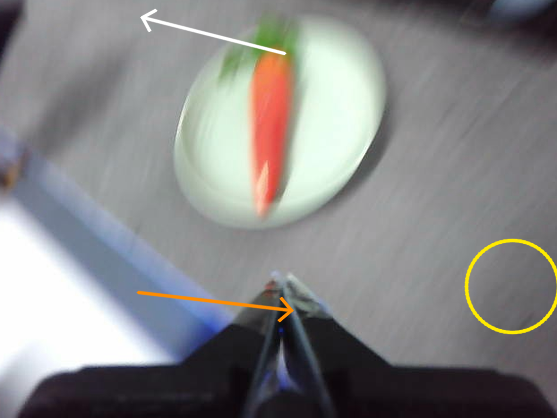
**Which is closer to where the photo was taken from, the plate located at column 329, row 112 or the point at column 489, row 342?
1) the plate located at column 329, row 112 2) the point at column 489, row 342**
2

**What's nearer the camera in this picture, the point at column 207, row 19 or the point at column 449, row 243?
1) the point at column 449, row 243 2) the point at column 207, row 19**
1

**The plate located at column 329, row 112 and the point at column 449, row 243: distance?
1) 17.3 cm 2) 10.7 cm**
1

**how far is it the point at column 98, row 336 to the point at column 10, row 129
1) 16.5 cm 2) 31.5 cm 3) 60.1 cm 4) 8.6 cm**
2

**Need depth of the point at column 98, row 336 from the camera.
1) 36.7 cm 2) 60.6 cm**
1

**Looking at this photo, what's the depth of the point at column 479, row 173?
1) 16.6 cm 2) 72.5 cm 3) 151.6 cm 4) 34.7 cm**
4

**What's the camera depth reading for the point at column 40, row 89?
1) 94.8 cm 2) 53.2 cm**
2

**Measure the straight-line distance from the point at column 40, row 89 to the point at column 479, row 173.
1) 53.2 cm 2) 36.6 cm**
1

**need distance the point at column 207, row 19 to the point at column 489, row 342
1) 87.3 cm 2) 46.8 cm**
2

